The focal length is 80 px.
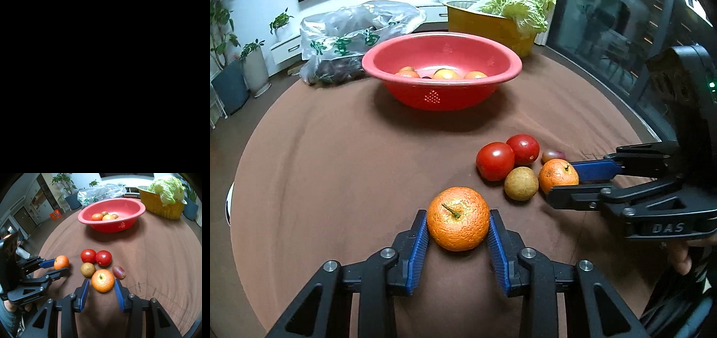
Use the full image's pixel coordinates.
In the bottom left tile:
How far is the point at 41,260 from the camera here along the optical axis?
0.14 metres

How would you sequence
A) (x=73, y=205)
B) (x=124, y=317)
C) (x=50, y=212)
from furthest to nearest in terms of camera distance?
(x=50, y=212)
(x=73, y=205)
(x=124, y=317)

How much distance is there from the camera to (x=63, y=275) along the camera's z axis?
0.470 feet

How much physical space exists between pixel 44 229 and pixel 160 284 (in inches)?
125.22

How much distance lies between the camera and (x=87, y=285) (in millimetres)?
103

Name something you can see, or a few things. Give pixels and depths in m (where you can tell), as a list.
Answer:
- pale green cabbage (166, 192)
- small purple oval fruit (118, 272): 0.126 m
- brown speckled round fruit (87, 269): 0.136 m

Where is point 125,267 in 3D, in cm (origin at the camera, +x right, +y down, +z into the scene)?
(4.4, 1.1, 13.6)

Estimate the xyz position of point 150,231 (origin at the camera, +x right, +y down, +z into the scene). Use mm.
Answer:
(132, -79, 168)

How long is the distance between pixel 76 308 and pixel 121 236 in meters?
0.18

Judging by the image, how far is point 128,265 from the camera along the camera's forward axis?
5.34 inches

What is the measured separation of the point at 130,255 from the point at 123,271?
4.2cm

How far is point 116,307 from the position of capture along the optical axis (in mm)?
107

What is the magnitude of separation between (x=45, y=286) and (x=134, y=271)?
5.98 inches

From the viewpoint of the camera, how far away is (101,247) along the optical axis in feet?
0.59

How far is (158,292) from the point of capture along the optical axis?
0.10 metres

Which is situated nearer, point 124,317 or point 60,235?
point 124,317

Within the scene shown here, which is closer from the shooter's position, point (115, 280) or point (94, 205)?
point (115, 280)

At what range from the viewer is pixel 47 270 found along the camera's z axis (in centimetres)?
19.6
